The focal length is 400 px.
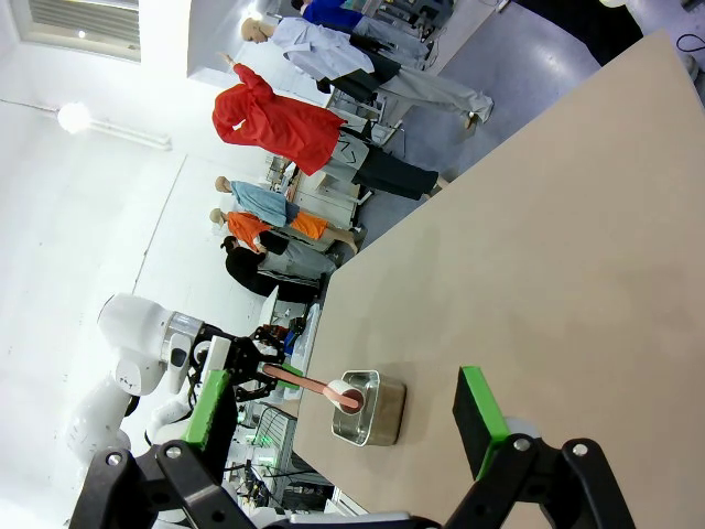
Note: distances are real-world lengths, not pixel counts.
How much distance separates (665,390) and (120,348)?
716mm

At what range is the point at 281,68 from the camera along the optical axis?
11.939 feet

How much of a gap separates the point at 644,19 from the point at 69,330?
4.55 m

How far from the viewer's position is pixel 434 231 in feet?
2.35

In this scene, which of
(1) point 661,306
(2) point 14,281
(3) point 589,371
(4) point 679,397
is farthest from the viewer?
(2) point 14,281

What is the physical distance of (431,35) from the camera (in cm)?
396.9

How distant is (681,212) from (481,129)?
2.29 meters

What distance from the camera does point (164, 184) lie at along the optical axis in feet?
11.77

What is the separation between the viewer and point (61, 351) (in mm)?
2957

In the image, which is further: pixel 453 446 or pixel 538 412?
pixel 453 446

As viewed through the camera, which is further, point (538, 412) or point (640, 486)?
point (538, 412)

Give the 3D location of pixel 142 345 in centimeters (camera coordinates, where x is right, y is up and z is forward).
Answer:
(-33.6, -11.7, 57.2)

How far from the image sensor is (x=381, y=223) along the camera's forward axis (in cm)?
347.7

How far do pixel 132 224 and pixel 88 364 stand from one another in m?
1.39

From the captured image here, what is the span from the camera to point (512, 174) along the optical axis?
1.742ft

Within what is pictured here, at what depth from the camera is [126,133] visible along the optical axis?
3410 mm

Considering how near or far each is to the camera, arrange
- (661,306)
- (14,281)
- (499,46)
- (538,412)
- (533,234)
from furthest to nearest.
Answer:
(14,281), (499,46), (533,234), (538,412), (661,306)

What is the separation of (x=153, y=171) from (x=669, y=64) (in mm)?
4086

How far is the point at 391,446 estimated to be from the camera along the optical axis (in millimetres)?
615

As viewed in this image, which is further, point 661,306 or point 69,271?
point 69,271

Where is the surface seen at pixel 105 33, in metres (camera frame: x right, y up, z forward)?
(-2.457, 2.358, 2.909)

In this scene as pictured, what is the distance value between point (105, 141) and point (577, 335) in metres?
4.32

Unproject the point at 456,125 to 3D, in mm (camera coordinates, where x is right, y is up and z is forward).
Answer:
(741, 1057, 2692)
